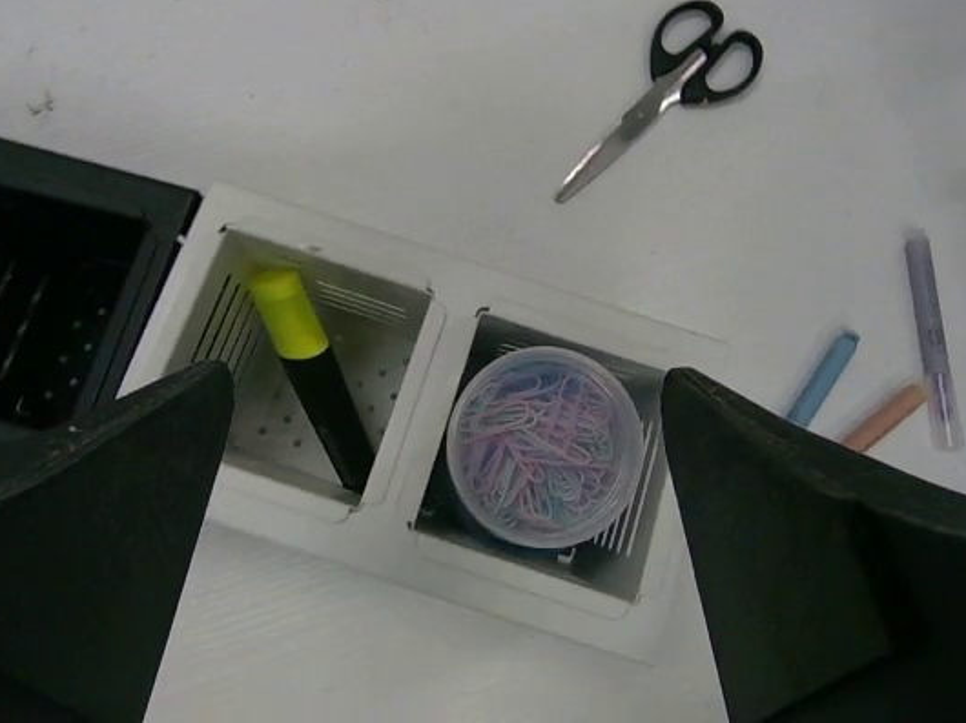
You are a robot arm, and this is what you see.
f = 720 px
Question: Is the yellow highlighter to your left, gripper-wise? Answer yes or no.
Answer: Yes

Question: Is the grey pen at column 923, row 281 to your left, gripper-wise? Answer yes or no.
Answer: No

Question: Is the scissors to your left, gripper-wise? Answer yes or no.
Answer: No

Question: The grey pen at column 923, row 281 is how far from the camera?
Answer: ~38.5cm

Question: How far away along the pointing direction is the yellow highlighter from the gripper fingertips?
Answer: ~7.7cm

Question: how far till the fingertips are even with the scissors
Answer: ~27.7cm

